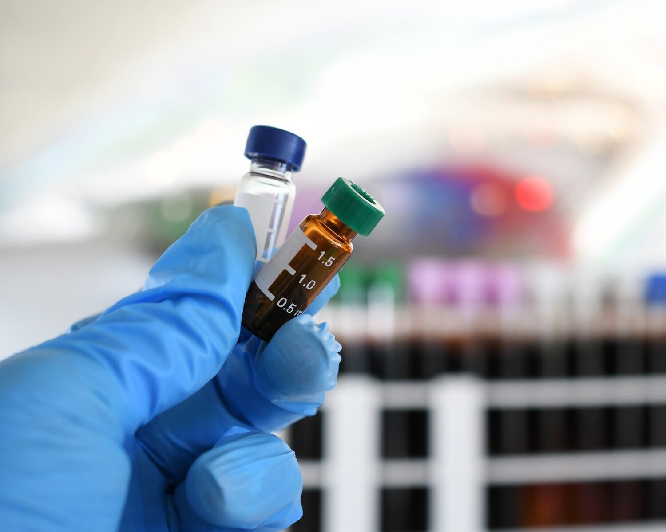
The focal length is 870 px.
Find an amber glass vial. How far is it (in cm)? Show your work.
Position in the image: (309, 259)
Opposite edges: (249, 329), (365, 191)
Size in the image = sqrt((365 - 249)^2 + (329 - 191)^2) = 180 px
Physical size: about 3.3 cm
Depth = focal length * physical size / size in the image = 870 * 3.3 / 180 = 15.9 cm
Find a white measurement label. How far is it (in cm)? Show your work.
Position in the image: (283, 262)
Opposite edges: (261, 291), (305, 234)
Size in the image = sqrt((305 - 261)^2 + (291 - 234)^2) = 72 px
Physical size: about 1.3 cm
Depth = focal length * physical size / size in the image = 870 * 1.3 / 72 = 15.7 cm
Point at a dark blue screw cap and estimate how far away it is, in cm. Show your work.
Position in the image: (275, 146)
Opposite edges: (247, 138), (304, 154)
Size in the image = sqrt((304 - 247)^2 + (154 - 138)^2) = 59 px
Physical size: about 1.2 cm
Depth = focal length * physical size / size in the image = 870 * 1.2 / 59 = 17.7 cm
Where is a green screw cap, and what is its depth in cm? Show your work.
Position in the image: (353, 206)
Opposite edges: (330, 187), (375, 224)
Size in the image = sqrt((375 - 330)^2 + (224 - 187)^2) = 58 px
Physical size: about 1.1 cm
Depth = focal length * physical size / size in the image = 870 * 1.1 / 58 = 16.5 cm
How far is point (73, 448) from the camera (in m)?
0.143
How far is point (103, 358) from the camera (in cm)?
15.3
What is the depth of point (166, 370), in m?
0.156
